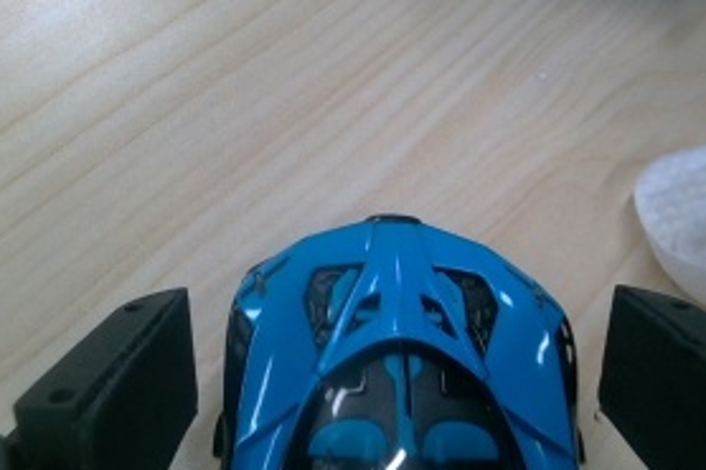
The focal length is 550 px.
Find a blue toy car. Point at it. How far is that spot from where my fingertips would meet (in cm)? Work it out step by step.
Where the fingertips would meet: pixel (392, 321), depth: about 11.4 cm
Blue toy car: pixel (399, 443), depth: about 9.6 cm
Forward = object depth - fingertip depth = 9.6 - 11.4 = -1.8 cm
Right of the fingertips: about 0.0 cm
Down from the fingertips: about 2.0 cm
Distance = sqrt(forward^2 + right^2 + down^2) = sqrt((-1.8)^2 + 0.0^2 + 2.0^2) = 2.7 cm
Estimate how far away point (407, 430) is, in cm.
9.7
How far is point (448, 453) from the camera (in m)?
0.10
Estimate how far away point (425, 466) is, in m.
0.09
